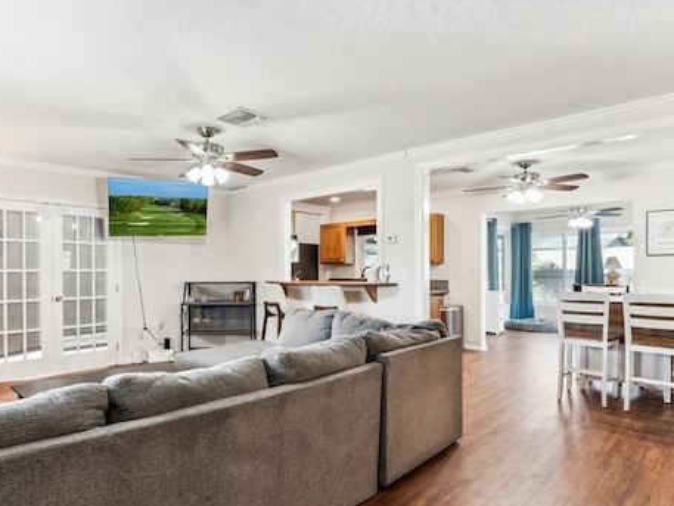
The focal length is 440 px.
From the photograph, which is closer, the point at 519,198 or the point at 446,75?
the point at 446,75

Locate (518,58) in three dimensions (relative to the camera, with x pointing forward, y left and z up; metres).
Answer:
(2.85, -1.06, 1.15)

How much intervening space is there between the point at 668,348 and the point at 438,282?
12.5 ft

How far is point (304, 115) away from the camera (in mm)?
3652

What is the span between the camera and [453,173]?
232 inches

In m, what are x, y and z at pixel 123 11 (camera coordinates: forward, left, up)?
(2.10, 1.04, 1.17)

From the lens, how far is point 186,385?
168cm

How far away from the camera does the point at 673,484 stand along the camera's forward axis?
9.13 ft

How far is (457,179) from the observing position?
248 inches

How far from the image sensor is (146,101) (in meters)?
3.19

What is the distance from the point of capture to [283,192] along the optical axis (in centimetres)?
606

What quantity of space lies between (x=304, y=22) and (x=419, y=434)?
2465 millimetres

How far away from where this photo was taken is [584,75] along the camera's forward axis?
3.15 meters

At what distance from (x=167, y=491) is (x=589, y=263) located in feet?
34.2

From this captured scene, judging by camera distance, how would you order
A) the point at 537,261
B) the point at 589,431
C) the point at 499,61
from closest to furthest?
the point at 499,61
the point at 589,431
the point at 537,261

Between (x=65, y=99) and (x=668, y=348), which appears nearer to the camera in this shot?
(x=65, y=99)

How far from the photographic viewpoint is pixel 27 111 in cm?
327

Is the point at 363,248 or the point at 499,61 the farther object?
the point at 363,248

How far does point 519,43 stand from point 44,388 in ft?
12.2

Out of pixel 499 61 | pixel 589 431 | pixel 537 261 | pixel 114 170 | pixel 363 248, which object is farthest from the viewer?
pixel 537 261

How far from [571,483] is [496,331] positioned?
20.7 ft

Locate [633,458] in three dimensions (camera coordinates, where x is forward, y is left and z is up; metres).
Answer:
(3.15, -1.96, -1.38)

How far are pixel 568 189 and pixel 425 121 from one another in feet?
9.90
